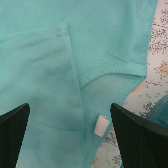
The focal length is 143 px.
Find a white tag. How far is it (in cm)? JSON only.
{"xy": [101, 125], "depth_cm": 19.5}
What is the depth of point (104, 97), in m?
0.20
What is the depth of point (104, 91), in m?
0.20
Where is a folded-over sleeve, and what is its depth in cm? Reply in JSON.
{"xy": [28, 72], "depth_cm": 19.7}
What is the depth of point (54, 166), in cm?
22.1
